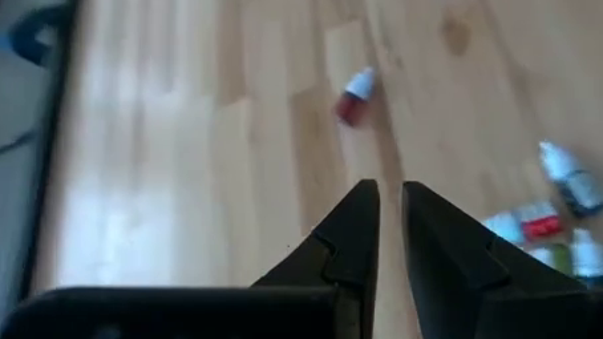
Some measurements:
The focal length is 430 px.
Question: What lateral offset do the fingertips have to make up to be aligned with the red-capped bottle at (x=351, y=105), in inches? Format: JSON Positive means right.
Answer: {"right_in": -0.6}

Question: From where this photo was taken, how far away is the red-capped bottle at (x=351, y=105), in inches? Format: JSON
Answer: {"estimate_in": 12.8}

